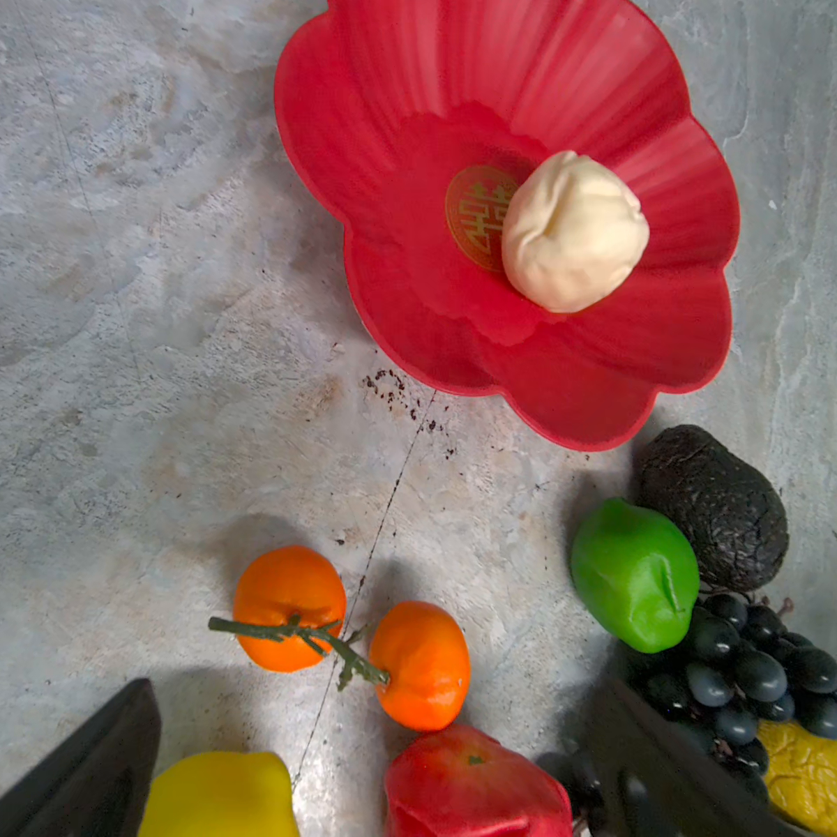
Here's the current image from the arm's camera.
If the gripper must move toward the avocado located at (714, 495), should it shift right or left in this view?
Right.

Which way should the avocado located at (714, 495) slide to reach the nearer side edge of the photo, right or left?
Right.

